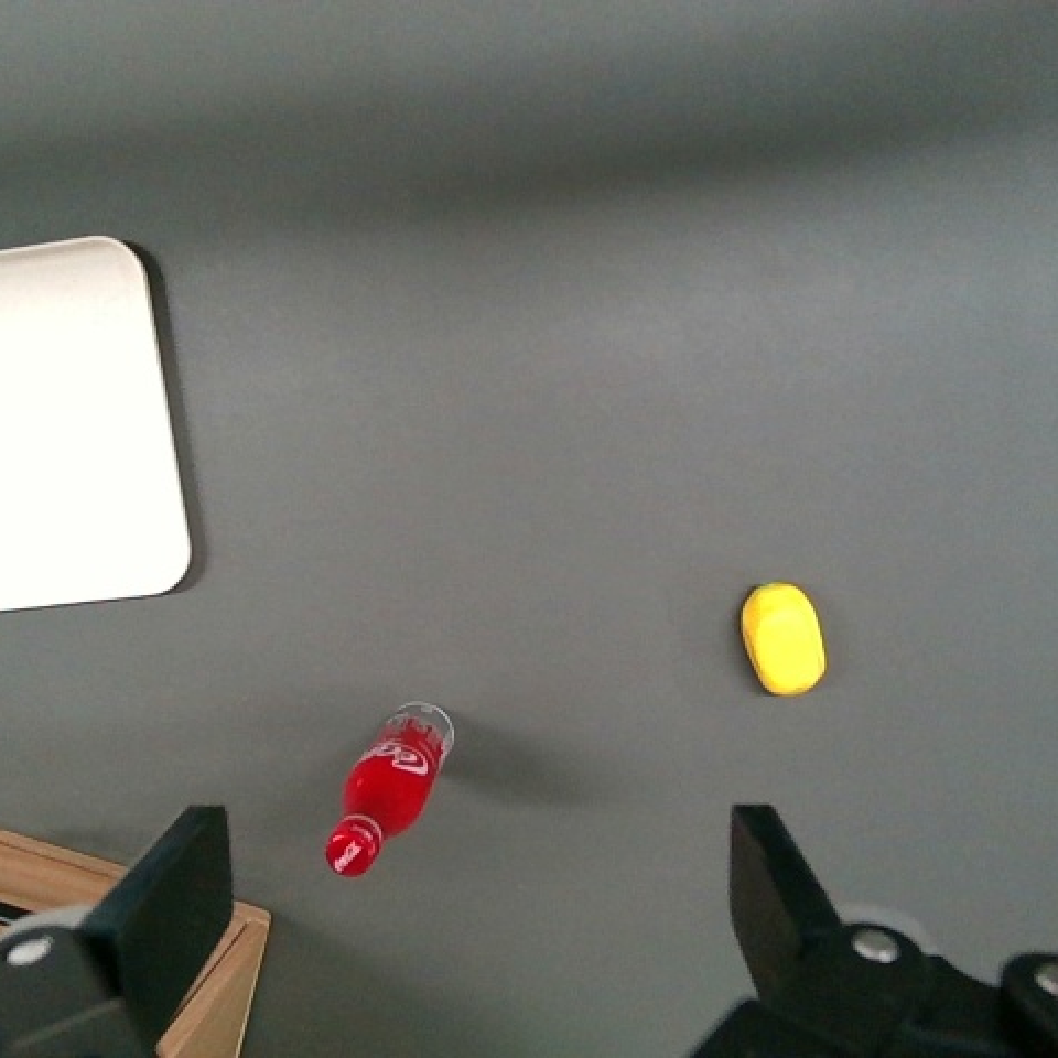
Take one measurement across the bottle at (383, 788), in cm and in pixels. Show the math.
True span ≈ 5.0 cm
Opposite edges: (351, 772), (422, 807)
Span in pixels = √((422 − 351)² + (807 − 772)²) = 79 px
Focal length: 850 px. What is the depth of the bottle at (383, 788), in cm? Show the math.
Depth = focal length × true span / span in pixels = 850 × 5.0 / 79 = 53.8 cm
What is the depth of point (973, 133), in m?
0.57
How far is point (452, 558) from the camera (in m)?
0.63
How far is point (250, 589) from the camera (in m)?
0.65
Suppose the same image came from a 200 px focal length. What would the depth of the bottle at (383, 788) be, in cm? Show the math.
Depth = focal length × true span / span in pixels = 200 × 5.0 / 79 = 12.7 cm
